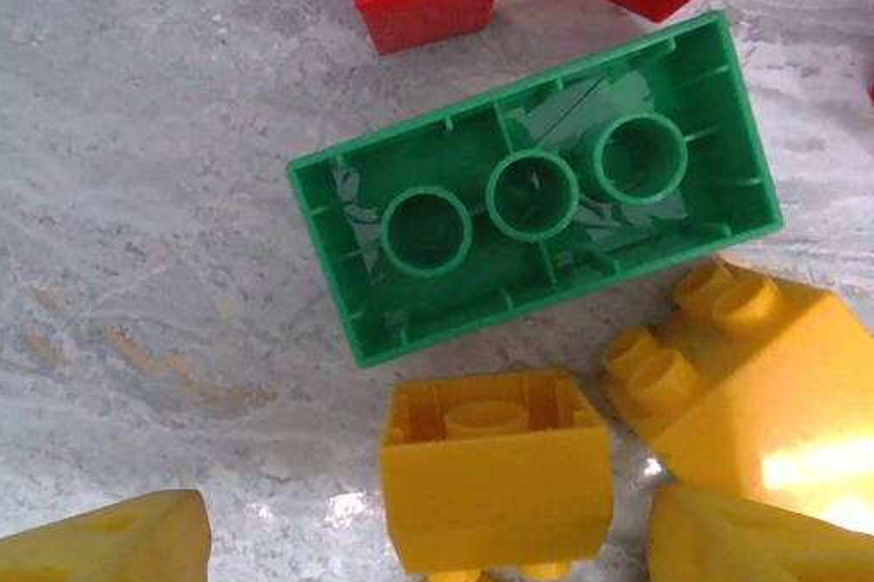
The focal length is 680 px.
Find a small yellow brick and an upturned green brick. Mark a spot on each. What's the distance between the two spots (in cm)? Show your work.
Small yellow brick: at (491, 469), depth ≈ 9.2 cm
Upturned green brick: at (533, 186), depth ≈ 10.9 cm
Difference in the image plane ≈ 4.2 cm
Depth difference = 10.9 − 9.2 = 1.7 cm
Total distance = √(difference in the image plane² + depth difference²) = √(4.2² + 1.7²) = 4.5 cm
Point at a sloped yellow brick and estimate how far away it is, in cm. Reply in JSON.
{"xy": [768, 400], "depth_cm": 9.4}
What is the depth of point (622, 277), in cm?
9.6
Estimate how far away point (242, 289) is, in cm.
12.2
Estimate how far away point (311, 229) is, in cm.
9.5
